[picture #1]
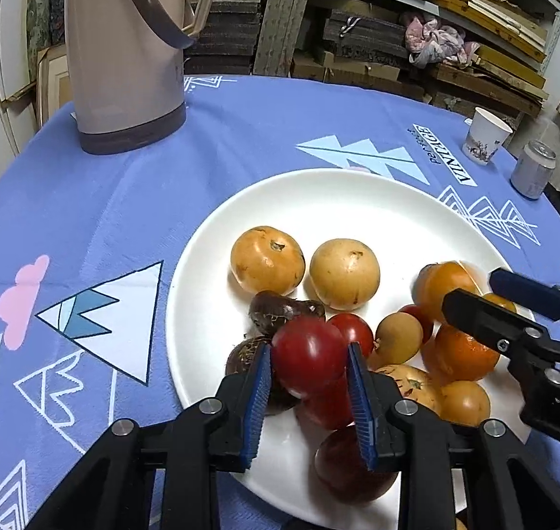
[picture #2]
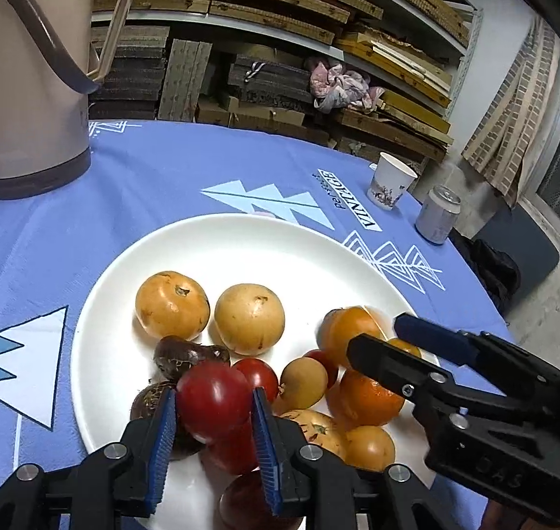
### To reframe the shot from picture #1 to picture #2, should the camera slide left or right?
right

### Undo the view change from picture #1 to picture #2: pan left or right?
left

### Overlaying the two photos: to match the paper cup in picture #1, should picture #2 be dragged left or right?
right

